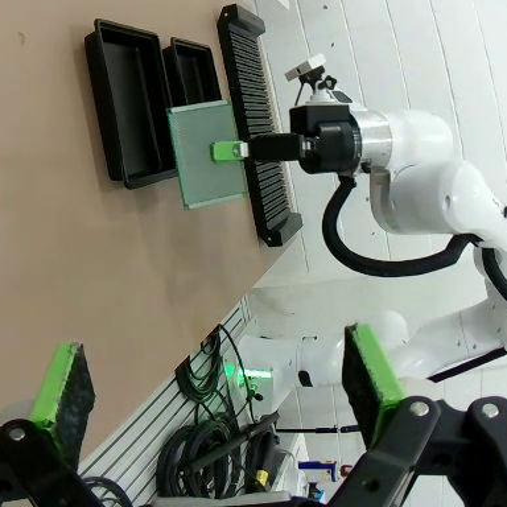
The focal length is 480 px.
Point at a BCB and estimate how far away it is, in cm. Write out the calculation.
Position in the image: (202, 156)
Opposite edges: (198, 102), (216, 204)
Apparent size = √((216 - 198)² + (204 - 102)²) = 104 px
Physical size ≈ 12.0 cm
Distance = focal length · physical size / apparent size = 480 · 12.0 / 104 = 55.4 cm
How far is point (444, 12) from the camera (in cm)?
174.0
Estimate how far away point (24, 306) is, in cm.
37.4
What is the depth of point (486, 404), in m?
0.096
